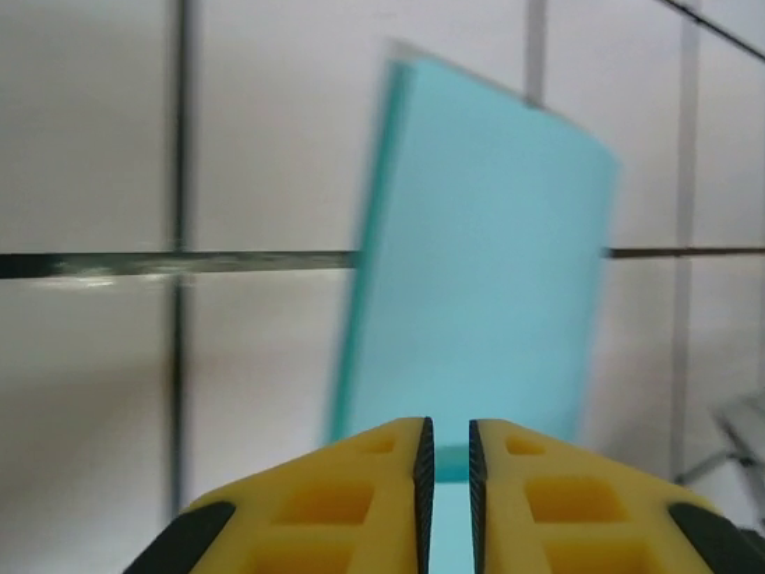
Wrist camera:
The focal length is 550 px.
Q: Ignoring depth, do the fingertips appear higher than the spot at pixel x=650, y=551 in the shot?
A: yes
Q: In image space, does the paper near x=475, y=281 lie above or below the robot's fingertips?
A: above
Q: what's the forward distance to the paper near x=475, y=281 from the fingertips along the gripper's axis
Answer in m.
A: 0.063
